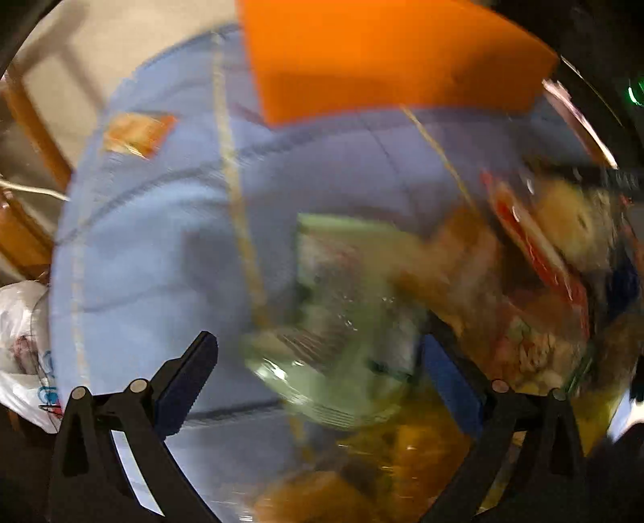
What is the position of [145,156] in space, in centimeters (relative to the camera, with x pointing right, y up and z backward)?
(-15.7, 9.9, -16.6)

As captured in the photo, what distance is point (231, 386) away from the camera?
4.84 inches

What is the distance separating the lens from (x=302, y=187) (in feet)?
0.511

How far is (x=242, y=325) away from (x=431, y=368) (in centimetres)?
10.1

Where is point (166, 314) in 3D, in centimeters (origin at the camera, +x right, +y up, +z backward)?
(-9.6, -3.0, -13.2)

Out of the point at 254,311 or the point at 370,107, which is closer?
the point at 254,311

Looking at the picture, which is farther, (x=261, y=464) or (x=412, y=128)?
(x=412, y=128)

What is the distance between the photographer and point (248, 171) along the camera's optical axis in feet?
0.524

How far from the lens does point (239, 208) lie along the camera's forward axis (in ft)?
0.499

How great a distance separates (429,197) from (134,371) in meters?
0.235

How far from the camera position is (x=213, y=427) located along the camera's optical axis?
115 millimetres

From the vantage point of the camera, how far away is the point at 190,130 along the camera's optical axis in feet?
0.569

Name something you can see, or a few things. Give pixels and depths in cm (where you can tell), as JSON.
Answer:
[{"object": "blue cloth", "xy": [161, 241], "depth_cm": 14.6}, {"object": "blurred pale green packet", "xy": [338, 322]}]

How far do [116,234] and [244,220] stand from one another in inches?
4.46

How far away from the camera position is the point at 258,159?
0.163 m

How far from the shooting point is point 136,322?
12.9cm

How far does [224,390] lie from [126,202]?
16.7 centimetres

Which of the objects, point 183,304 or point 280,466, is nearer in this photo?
point 280,466
